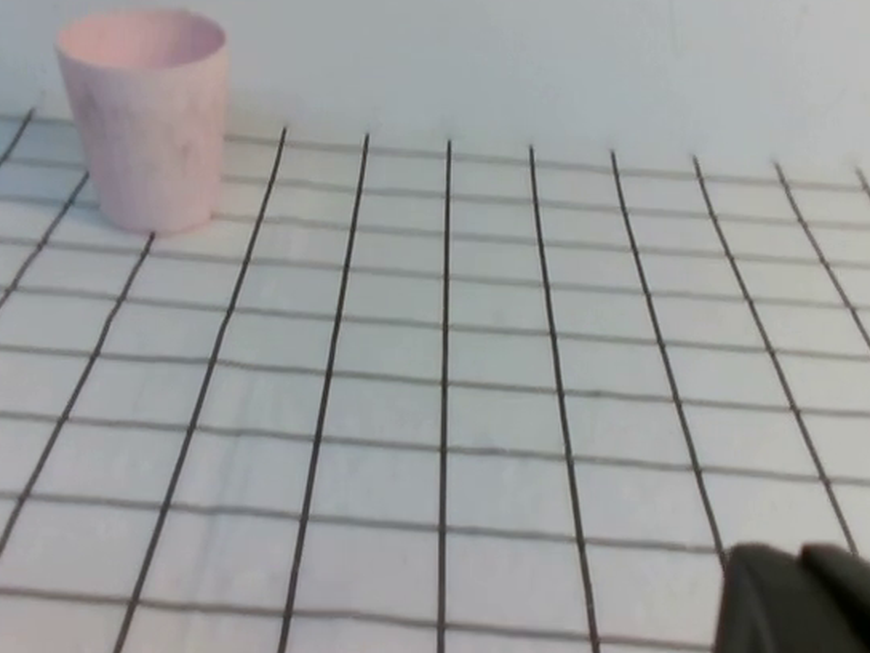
* **distance from camera to the cup (centimetres):** 41.9
* **the cup measured width (centimetres):** 6.4
